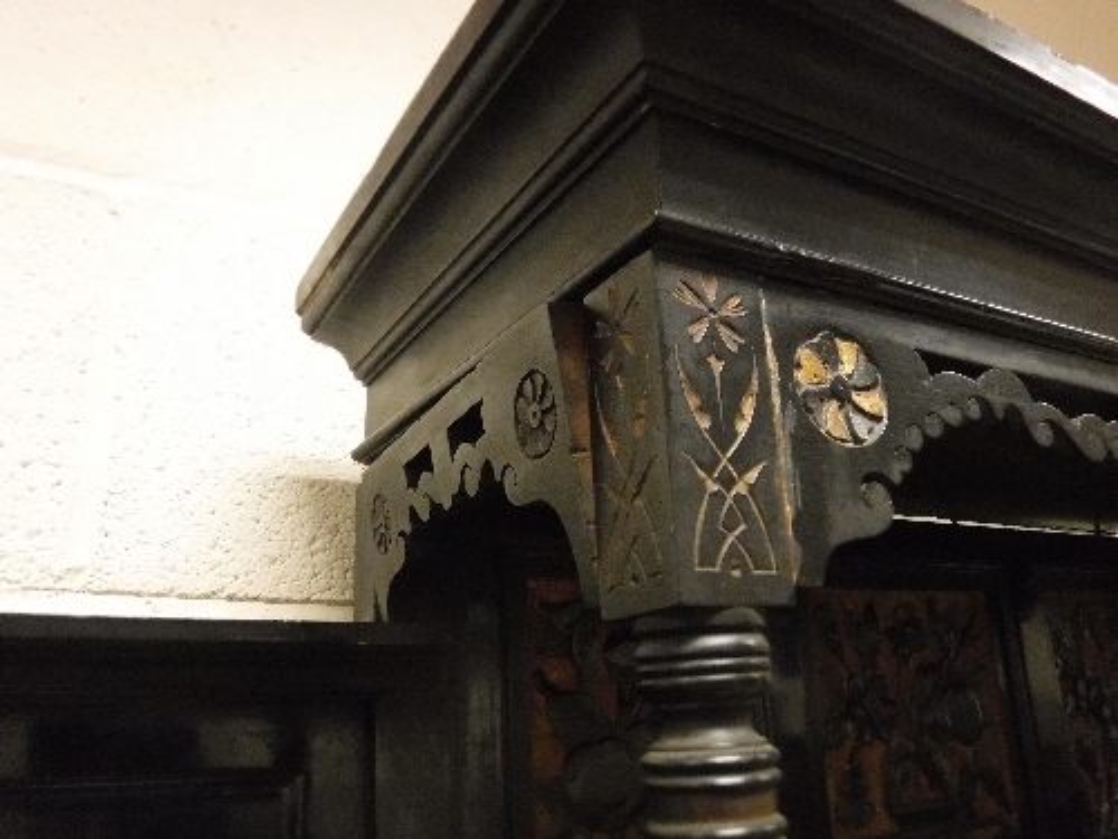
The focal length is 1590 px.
longest extent of the carved crossed stem motif at (716, 437) (millimeters): 119
the carved floral roundel at (841, 390) length (millimeters): 51
range the carved crossed stem motif at (716, 437) to the carved floral roundel at (841, 390) (millimeters): 74
